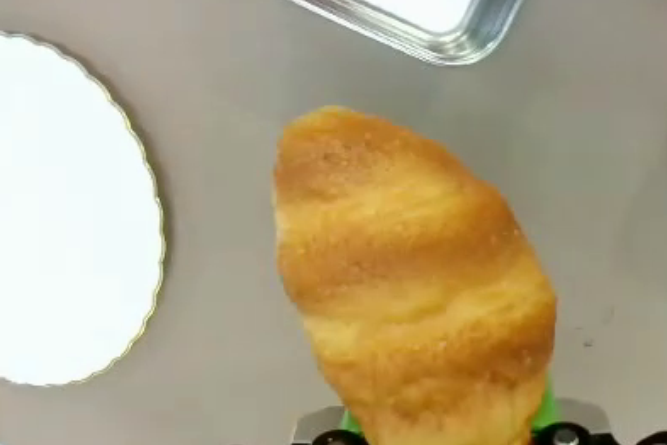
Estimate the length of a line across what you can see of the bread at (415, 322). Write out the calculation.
Real span ≈ 4.3 cm
Opposite edges: (320, 362), (541, 271)
Apparent span = √((541 - 320)² + (362 - 271)²) = 239 px
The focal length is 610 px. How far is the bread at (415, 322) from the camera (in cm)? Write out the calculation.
Distance from the camera = focal length · real span / apparent span = 610 · 4.3 / 239 = 11.0 cm
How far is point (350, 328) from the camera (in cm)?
10.2
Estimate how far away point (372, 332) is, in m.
0.10
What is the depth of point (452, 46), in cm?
30.0
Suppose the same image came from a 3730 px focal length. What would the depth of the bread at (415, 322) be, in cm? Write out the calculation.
Distance from the camera = focal length · real span / apparent span = 3730 · 4.3 / 239 = 67.1 cm
